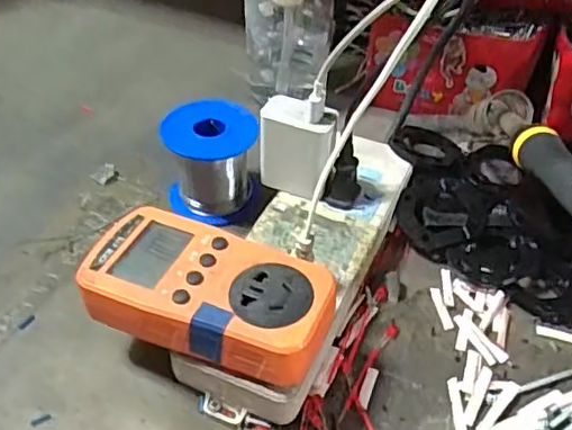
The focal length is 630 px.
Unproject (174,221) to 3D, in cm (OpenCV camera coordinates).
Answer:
(-6.4, 0.4, 36.7)

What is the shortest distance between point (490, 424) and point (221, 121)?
26.9 cm

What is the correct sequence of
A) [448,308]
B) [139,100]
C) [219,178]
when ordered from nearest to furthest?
[448,308] < [219,178] < [139,100]

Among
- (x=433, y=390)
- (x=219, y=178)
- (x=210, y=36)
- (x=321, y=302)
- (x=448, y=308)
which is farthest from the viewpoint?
(x=210, y=36)

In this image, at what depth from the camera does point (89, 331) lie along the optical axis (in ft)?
1.26

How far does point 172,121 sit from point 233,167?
54mm

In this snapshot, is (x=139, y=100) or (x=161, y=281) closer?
(x=161, y=281)

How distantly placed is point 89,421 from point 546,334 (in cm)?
27.7

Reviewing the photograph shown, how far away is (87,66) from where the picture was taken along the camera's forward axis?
0.64 metres

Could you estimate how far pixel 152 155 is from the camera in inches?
20.67

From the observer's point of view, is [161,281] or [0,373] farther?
[0,373]

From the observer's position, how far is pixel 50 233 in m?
0.46

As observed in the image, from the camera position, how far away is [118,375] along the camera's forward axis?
36.0cm

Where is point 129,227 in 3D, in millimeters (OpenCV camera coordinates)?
(-88, 7, 359)

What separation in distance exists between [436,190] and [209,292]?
0.21 meters

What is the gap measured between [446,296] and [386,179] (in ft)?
0.33

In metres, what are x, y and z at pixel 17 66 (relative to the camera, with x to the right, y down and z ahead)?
(-0.269, -0.148, 0.637)

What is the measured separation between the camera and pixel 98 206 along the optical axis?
0.48 meters

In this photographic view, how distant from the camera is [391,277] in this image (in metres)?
0.41

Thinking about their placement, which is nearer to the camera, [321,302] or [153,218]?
[321,302]

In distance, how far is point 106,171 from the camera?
0.50m

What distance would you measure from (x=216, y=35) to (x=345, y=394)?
0.49m

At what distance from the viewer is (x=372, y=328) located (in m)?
0.39
